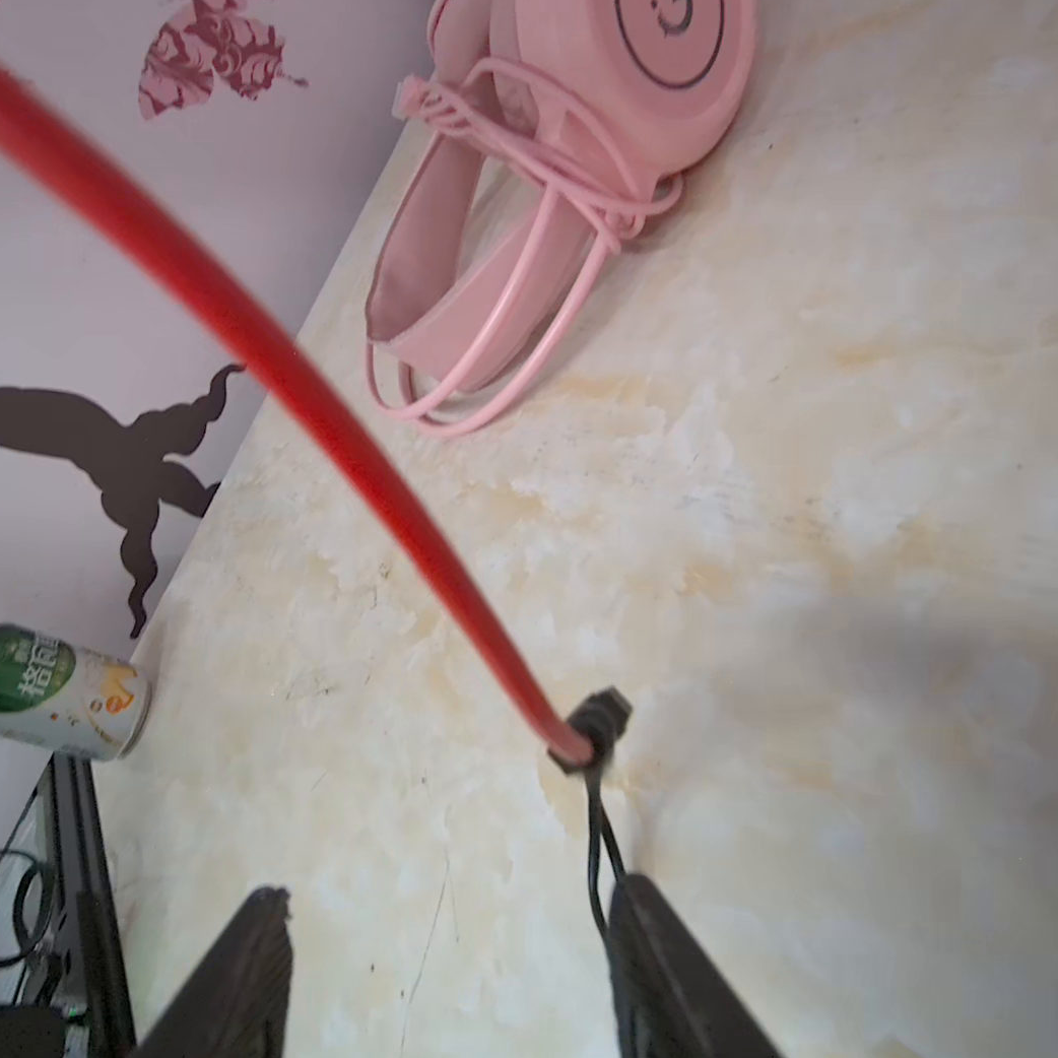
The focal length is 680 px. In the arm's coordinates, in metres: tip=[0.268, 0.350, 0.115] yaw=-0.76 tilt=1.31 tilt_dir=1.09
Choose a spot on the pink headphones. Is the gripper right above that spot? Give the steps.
Pink headphones: pixel (592, 46)
Going straight down, the gripper lands at: (771, 1001)
Error right in the image ≈ 0.058 m (as if seen from straight overhead; perspective puts the point's pixel left of the landing spot)
Error up in the image ≈ 0.237 m
Image right, in the arm's axes = (cos(yaw), sin(yaw)) = (cos(-0.76), sin(-0.76)) = (0.725, -0.689)
Image up, in the arm's axes = (-sin(yaw), cos(yaw)) = (0.689, 0.725)
Move = error right · image right + error up · image up = 0.058 · (0.725, -0.689) + 0.237 · (0.689, 0.725) = (0.205, 0.132) m
Target = tip + move = (0.268, 0.350) + (0.205, 0.132) = (0.473, 0.482) m
Distance to move = √(0.205² + 0.132²) = 0.244 m
Lined up (within 0.02 m)? 0.244 ≥ 0.02, so no
